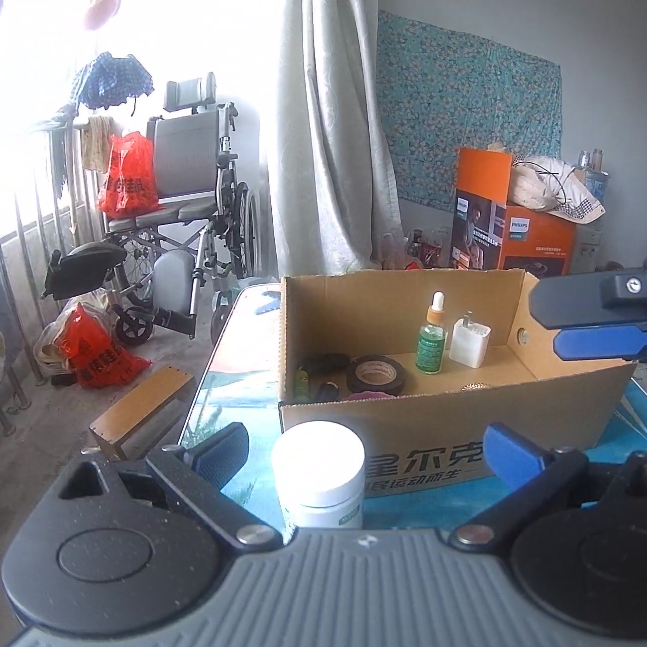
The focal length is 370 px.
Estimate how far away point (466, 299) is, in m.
0.463
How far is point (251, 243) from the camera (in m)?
1.575
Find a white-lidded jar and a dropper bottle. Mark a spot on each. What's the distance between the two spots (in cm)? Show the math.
White-lidded jar: pixel (319, 475), depth ≈ 19.0 cm
Dropper bottle: pixel (431, 334), depth ≈ 42.7 cm
Difference in the image plane ≈ 12.9 cm
Depth difference = 42.7 - 19.0 = 23.7 cm
Total distance = √(difference in the image plane² + depth difference²) = √(12.9² + 23.7²) = 27.0 cm
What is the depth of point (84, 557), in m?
0.042
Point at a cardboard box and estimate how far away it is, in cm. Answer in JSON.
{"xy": [453, 412], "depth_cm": 25.2}
